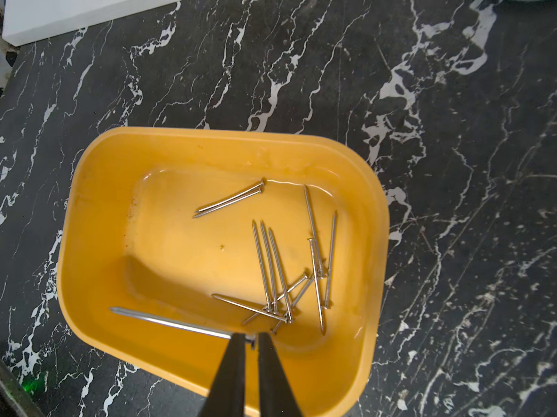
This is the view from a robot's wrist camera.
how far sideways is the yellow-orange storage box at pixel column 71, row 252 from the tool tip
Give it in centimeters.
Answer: 16.4 cm left
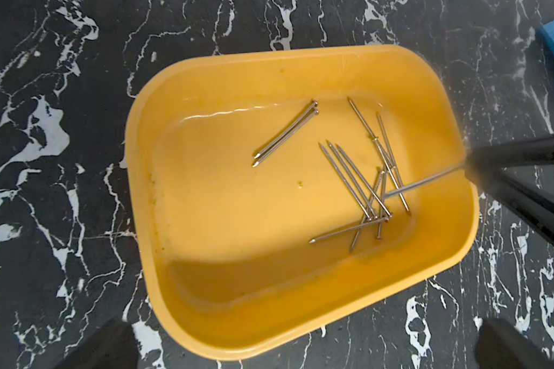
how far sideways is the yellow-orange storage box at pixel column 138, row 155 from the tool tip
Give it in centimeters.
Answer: 9.3 cm left
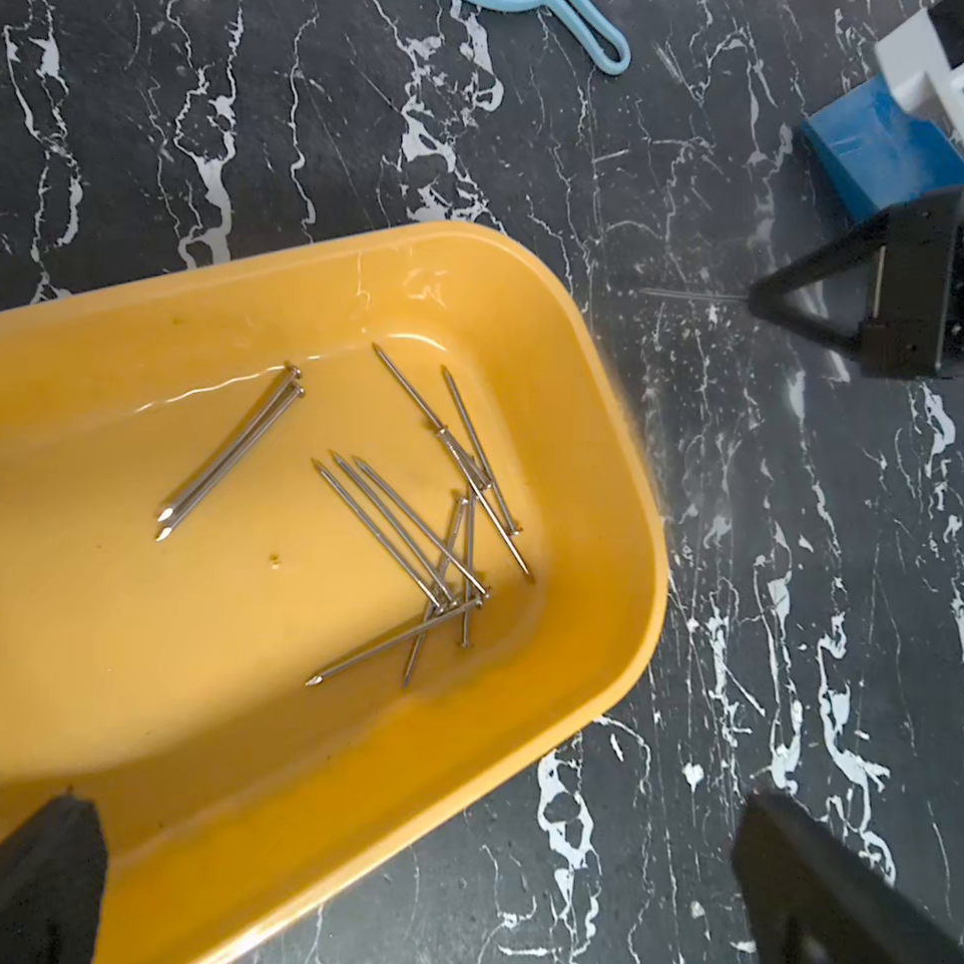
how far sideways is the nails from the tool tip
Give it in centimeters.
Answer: 0.7 cm right
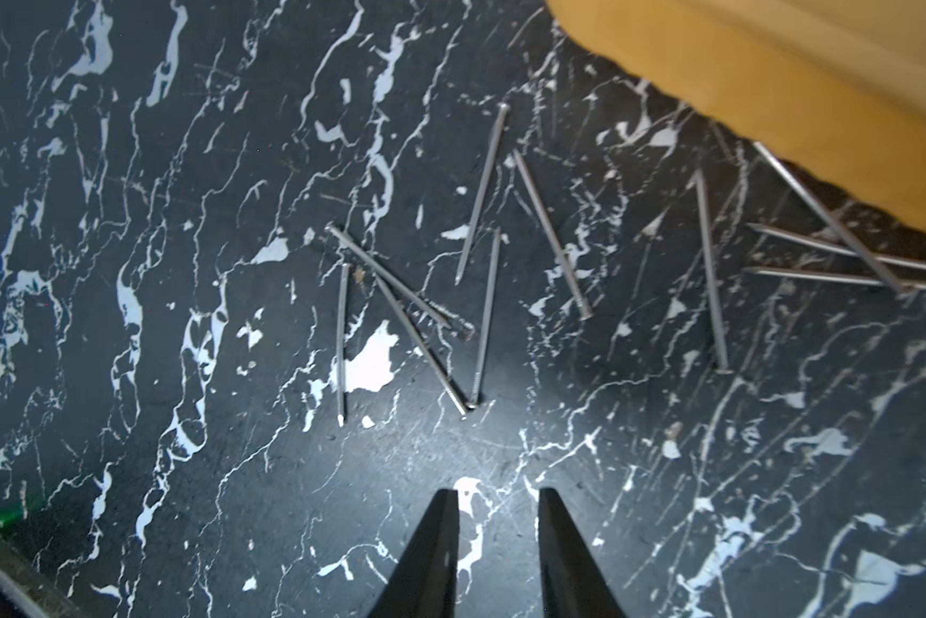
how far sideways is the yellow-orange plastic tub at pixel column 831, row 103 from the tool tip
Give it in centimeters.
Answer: 8.7 cm right
